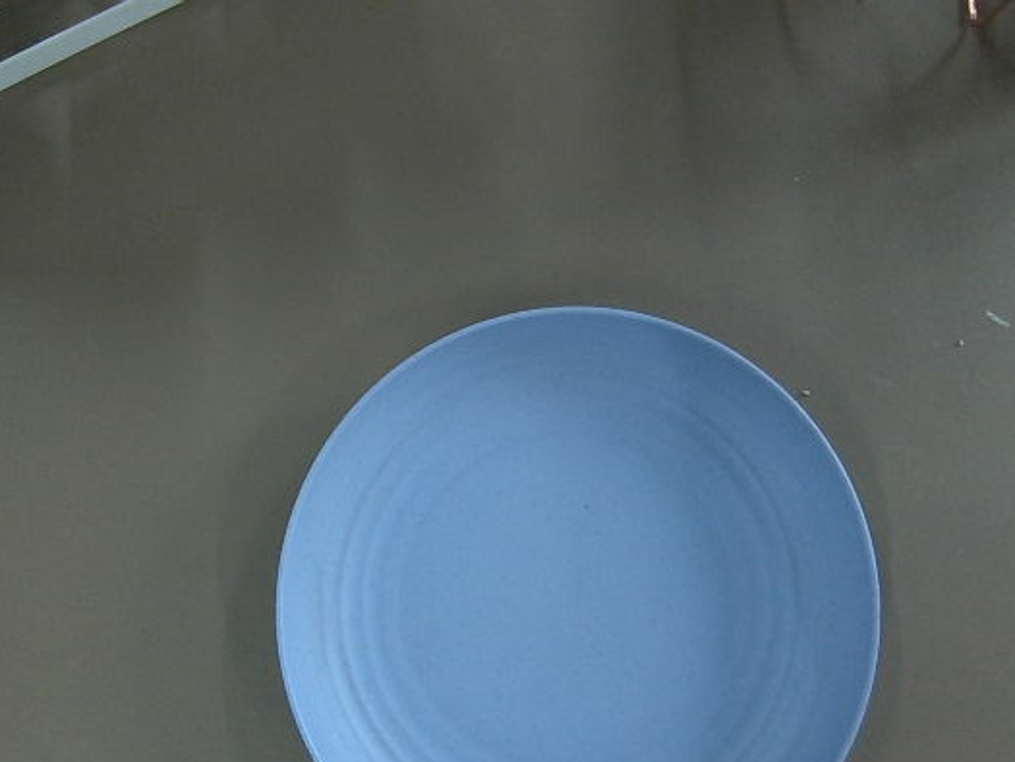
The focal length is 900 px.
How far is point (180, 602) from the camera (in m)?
0.359
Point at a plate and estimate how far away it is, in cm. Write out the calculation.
Pixel: (580, 612)
Opposite edges: (277, 614), (878, 614)
Apparent size = 878 - 277 = 601 px
Real size ≈ 22.9 cm
Depth = focal length * real size / apparent size = 900 * 22.9 / 601 = 34.3 cm
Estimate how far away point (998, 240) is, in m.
0.375
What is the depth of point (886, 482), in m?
0.369
